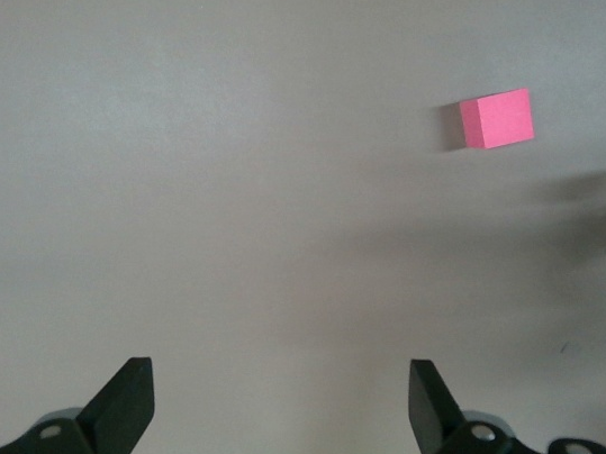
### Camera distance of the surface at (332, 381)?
25.3 inches

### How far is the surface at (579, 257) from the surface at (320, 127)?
15.8 inches

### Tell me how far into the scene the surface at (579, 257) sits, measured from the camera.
23.5 inches

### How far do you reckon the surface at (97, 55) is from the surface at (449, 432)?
23.0 inches

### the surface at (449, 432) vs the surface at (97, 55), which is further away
the surface at (97, 55)

